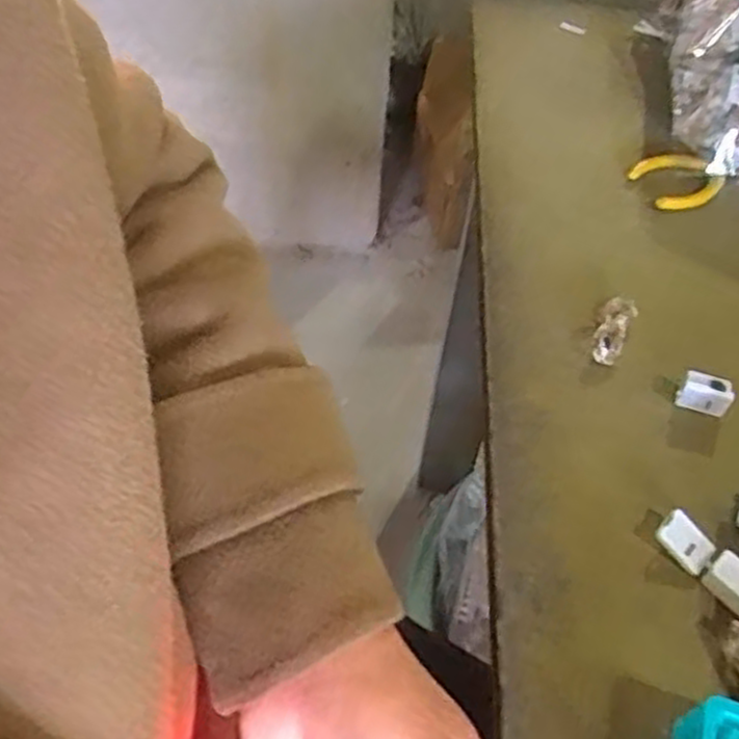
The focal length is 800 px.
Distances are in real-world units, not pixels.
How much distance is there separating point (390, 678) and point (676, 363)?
276 mm

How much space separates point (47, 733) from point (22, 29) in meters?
0.154

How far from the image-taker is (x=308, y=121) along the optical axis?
1.211 meters

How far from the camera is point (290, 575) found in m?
0.268

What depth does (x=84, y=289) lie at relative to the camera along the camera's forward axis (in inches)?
7.28

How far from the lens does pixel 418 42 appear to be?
139.6 centimetres

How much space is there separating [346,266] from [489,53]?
0.849 m

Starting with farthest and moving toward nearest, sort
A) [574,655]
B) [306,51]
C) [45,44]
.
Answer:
[306,51]
[574,655]
[45,44]

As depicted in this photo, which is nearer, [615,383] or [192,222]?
[192,222]

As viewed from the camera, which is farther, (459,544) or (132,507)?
(459,544)

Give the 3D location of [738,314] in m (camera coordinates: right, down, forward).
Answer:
(0.226, -0.034, 0.475)

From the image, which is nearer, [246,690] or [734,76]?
[246,690]

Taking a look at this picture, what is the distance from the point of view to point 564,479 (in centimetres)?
39.9

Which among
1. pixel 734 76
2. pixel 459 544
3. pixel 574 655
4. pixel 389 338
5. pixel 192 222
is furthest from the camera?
pixel 389 338

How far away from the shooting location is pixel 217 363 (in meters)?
0.294

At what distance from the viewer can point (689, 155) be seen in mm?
534

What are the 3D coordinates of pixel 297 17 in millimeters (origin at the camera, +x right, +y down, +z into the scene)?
(-96, -477, 1074)

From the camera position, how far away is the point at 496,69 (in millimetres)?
620

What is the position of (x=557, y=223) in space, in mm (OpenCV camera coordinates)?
(123, -95, 514)

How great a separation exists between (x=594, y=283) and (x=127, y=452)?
0.360m

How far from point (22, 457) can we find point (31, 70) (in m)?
0.084

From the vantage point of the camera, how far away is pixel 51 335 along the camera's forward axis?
181 millimetres

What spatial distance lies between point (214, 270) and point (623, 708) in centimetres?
24.7
